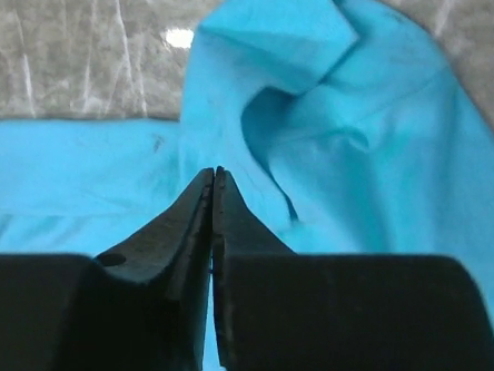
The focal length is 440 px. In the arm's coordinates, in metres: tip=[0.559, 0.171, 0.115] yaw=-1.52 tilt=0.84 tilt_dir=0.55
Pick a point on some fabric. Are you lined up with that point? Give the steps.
Fabric: pixel (348, 133)
Going straight down, the gripper lands at: (291, 141)
Gap right in the picture ≈ 0.023 m
Gap up in the picture ≈ 0.005 m
Picture right, in the arm's axes = (cos(yaw), sin(yaw)) = (cos(-1.52), sin(-1.52)) = (0.051, -0.999)
Picture up, in the arm's axes = (-sin(yaw), cos(yaw)) = (0.999, 0.051)
Move = gap right · picture right + gap up · picture up = 0.023 · (0.051, -0.999) + 0.005 · (0.999, 0.051) = (0.006, -0.023) m
Target = tip + move = (0.559, 0.171) + (0.006, -0.023) = (0.565, 0.148) m
Distance to move = √(0.006² + (-0.023)²) = 0.024 m
Lined up (within 0.02 m)? 0.024 ≥ 0.02, so no
